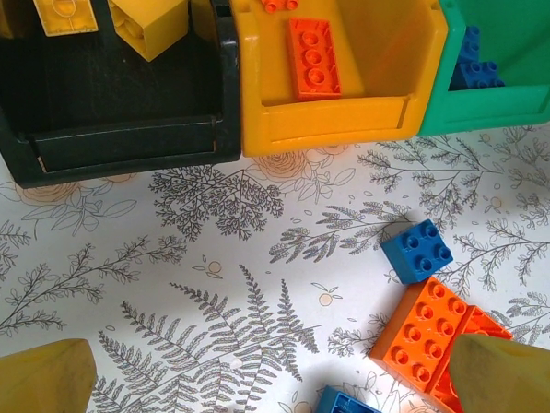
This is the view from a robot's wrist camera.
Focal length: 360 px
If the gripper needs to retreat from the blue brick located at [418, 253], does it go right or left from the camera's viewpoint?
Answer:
left
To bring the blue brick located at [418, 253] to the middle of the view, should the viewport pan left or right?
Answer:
right
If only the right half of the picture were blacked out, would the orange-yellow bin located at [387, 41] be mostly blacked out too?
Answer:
yes
